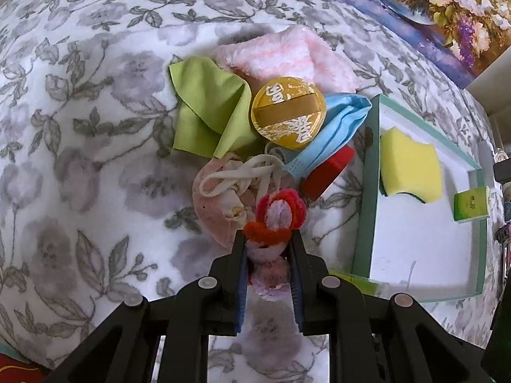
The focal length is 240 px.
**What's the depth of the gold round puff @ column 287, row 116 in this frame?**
0.158 metres

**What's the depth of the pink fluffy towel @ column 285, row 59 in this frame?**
0.180 metres

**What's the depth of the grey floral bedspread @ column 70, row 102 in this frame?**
0.173 metres

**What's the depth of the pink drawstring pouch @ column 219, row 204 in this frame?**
0.156 metres

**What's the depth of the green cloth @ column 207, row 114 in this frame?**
0.197 metres

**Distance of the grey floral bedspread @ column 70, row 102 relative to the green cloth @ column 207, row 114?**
0.147 metres

